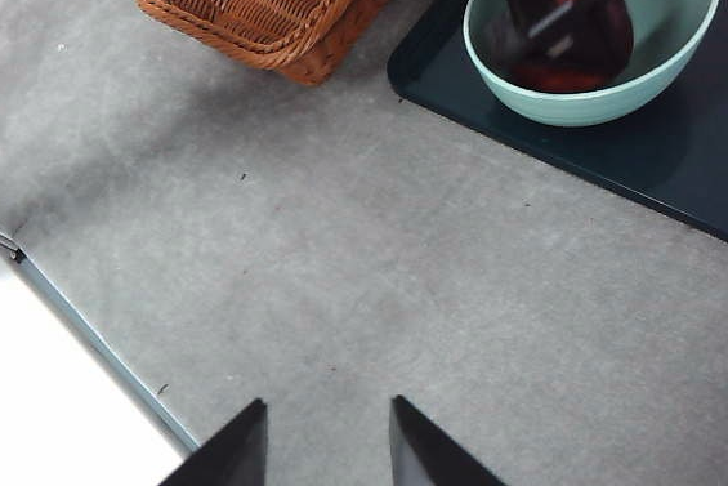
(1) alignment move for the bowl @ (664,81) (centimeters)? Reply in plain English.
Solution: The in-plane displacement between the gripper axis and the bowl @ (664,81) amounts to 16.0 cm to the right and 5.9 cm up.
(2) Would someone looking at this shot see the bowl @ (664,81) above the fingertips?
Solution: Yes.
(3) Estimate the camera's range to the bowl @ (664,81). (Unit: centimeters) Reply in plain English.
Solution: Relative to the camera, the bowl @ (664,81) sits at a depth of 27.6 cm.
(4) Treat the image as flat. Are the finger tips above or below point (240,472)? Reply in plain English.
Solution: In the image, the finger tips are above point (240,472).
